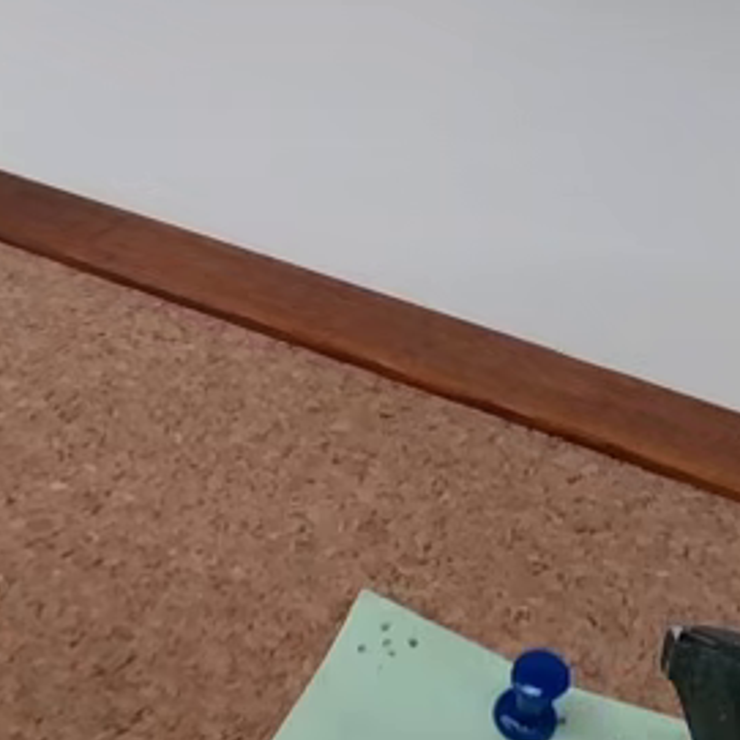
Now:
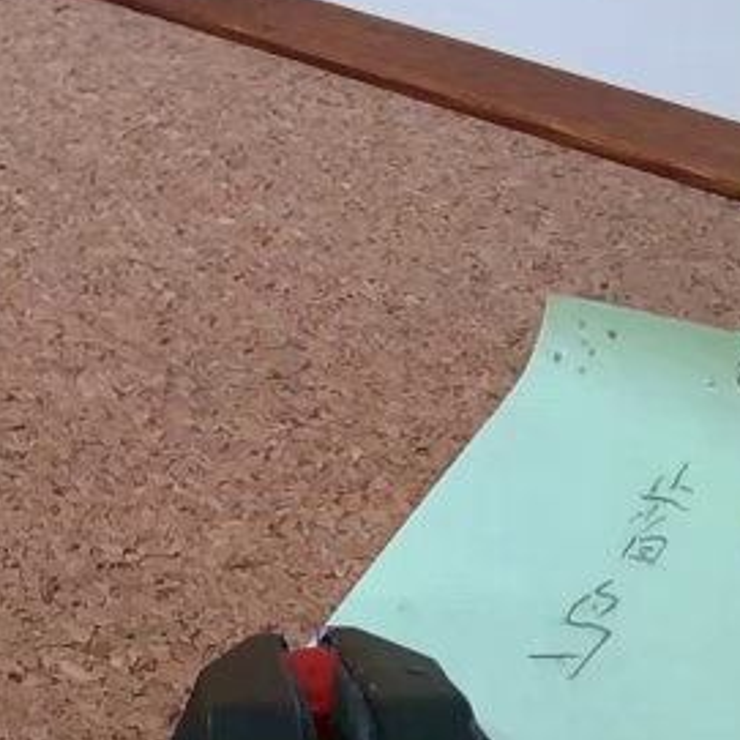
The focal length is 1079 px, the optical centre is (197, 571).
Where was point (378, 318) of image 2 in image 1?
[205, 596]
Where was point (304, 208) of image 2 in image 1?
[136, 467]
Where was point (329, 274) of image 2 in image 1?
[157, 545]
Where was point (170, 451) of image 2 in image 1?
out of view
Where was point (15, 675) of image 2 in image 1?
out of view
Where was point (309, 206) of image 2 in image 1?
[141, 464]
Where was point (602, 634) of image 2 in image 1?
out of view
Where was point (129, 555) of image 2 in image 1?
out of view
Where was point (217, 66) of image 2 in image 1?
[55, 300]
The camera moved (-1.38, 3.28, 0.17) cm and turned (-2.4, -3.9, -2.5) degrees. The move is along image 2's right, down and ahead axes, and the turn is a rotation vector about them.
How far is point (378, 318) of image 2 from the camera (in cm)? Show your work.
In image 1: (205, 596)
Lens distortion: small
With the camera's turn undone = (205, 596) rotated by (2.4, 3.9, 2.5) degrees = (278, 553)
Disparity in y = 553 - 318 = 235 px
Pixels from centre = 553 - 571 = -18 px
Depth = (focal length × move down - pixels from centre × move ahead) / disparity = (1079 × 3.28 - (-18) × 0.17) / 235 = (3539.12 - (-3.06)) / 235 = 3542.18 / 235 = 15.1 cm
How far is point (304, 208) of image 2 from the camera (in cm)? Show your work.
In image 1: (136, 467)
Lens distortion: small
With the camera's turn undone = (136, 467) rotated by (2.4, 3.9, 2.5) degrees = (215, 420)
Disparity in y = 420 - 208 = 212 px
Pixels from centre = 420 - 571 = -151 px
Depth = (focal length × move down - pixels from centre × move ahead) / disparity = (1079 × 3.28 - (-151) × 0.17) / 212 = (3539.12 - (-25.67)) / 212 = 3564.79 / 212 = 16.8 cm
